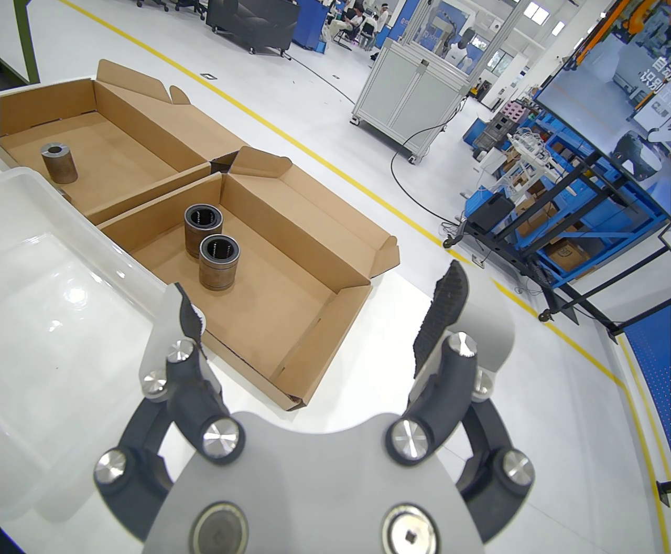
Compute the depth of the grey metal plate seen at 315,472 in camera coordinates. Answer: 5.2 cm
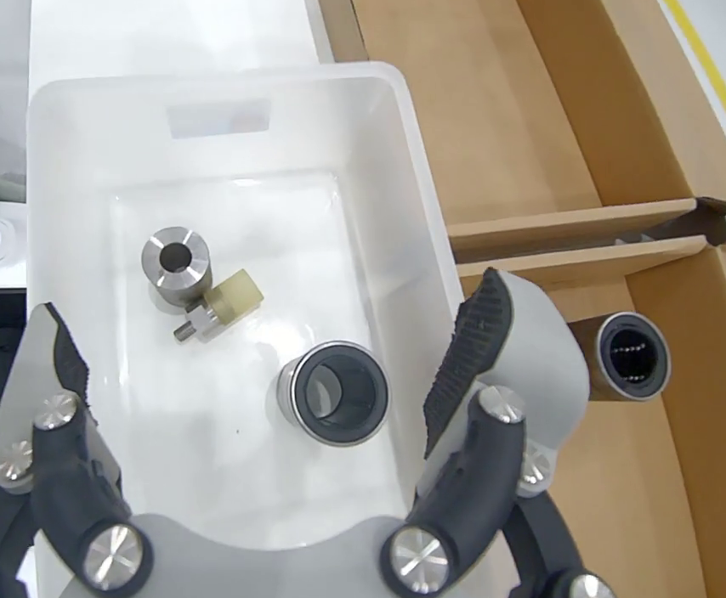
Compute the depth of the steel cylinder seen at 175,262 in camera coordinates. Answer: 22.1 cm
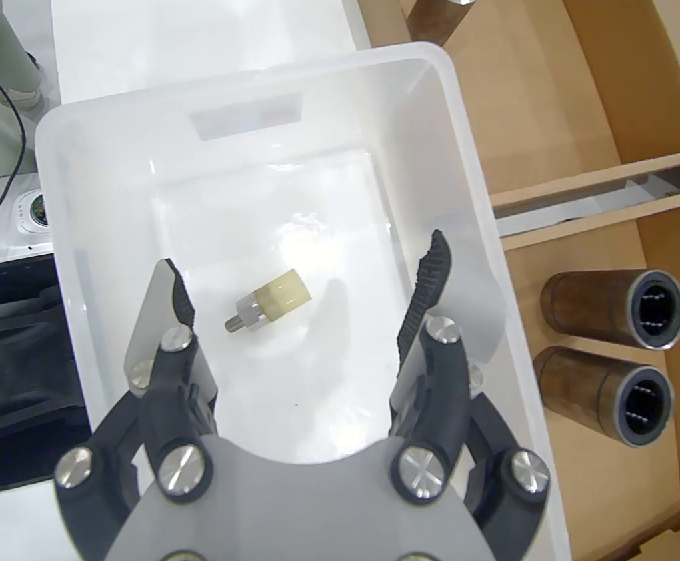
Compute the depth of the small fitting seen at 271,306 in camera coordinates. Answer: 21.1 cm
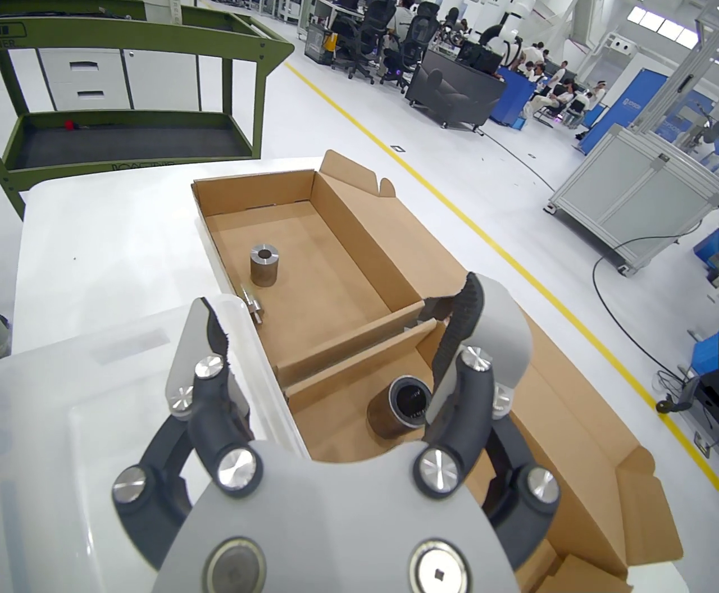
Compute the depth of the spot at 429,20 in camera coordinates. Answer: 335.9 cm
